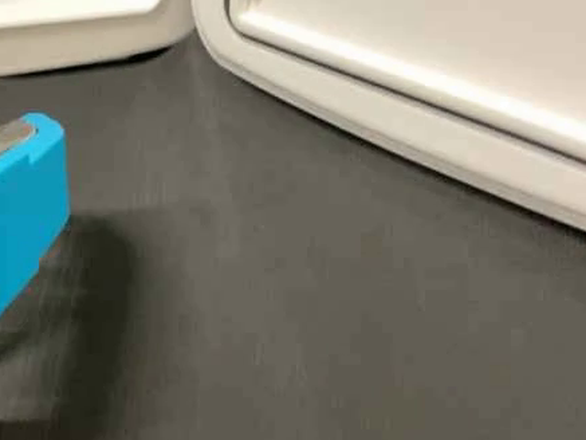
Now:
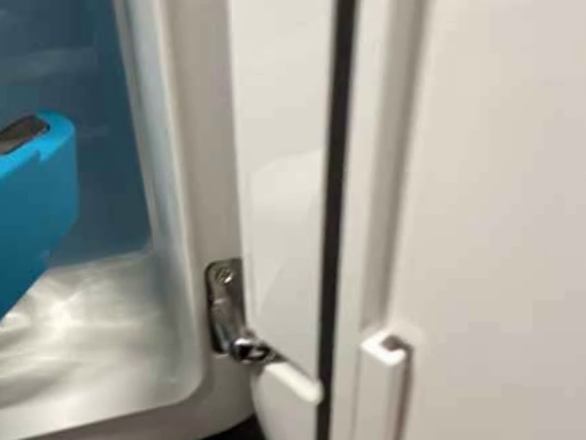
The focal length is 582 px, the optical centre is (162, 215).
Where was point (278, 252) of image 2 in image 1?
out of view
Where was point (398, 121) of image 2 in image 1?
out of view
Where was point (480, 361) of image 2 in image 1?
out of view
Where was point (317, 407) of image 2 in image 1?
out of view
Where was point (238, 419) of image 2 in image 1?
[183, 32]
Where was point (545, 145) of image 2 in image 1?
out of view
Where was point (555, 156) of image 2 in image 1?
out of view
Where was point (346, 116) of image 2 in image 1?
out of view
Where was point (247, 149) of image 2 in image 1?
out of view
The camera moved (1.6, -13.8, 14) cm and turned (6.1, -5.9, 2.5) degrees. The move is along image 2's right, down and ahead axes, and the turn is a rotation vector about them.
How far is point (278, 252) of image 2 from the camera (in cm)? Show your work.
Same point in image 1: out of view, so can't triangulate
Depth: about 13.9 cm
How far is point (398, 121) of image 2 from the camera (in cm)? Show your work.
Same point in image 1: out of view, so can't triangulate
Depth: about 10.1 cm
